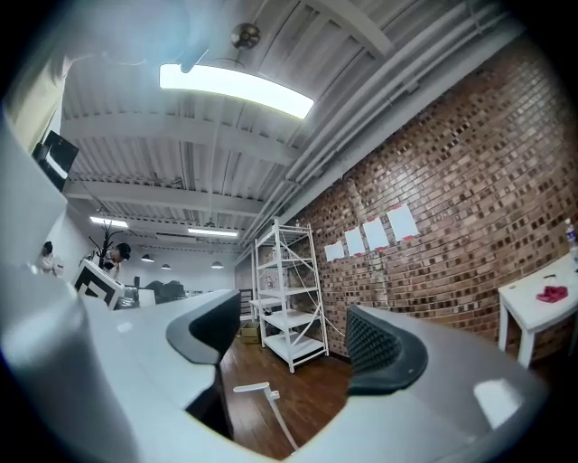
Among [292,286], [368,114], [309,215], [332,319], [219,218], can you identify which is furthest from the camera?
[219,218]

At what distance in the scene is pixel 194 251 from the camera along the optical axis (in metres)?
4.810

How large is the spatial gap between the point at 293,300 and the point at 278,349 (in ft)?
3.078

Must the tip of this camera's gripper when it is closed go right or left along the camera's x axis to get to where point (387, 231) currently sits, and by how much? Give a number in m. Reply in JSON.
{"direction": "right", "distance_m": 0.932}

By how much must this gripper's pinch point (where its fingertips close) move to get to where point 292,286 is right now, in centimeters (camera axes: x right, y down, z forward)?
(5.2, 108.6, 234.8)

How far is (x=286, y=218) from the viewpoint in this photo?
2.940 meters

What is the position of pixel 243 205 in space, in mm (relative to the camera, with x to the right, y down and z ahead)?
(-1010, -438, 2877)

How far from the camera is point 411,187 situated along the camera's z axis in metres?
0.952

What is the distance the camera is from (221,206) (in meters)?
2.634

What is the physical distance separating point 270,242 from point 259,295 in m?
0.950

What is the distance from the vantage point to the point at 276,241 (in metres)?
1.747

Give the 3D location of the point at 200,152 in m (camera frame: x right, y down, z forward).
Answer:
(-1.341, -1.098, 1.688)

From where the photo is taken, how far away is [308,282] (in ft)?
6.791

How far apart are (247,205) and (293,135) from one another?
176.8 centimetres

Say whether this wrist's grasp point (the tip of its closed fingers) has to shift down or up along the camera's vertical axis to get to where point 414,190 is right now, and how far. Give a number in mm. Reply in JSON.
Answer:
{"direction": "up", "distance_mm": 363}

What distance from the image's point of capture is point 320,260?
1902 mm

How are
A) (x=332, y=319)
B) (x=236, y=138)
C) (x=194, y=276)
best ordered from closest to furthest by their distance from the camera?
(x=236, y=138) → (x=332, y=319) → (x=194, y=276)

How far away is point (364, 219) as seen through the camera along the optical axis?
4.490ft

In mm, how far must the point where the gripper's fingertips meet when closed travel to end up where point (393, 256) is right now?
1359

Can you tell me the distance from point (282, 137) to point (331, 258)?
1784 mm

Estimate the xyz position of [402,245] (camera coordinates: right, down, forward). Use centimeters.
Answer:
(98.8, 17.3, 99.7)

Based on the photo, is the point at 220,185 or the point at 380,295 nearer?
the point at 380,295

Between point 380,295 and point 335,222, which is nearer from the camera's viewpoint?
point 380,295

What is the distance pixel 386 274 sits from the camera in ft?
3.537

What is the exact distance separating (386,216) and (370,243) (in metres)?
0.316

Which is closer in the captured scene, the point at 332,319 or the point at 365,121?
the point at 365,121

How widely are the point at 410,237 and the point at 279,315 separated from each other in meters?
2.071
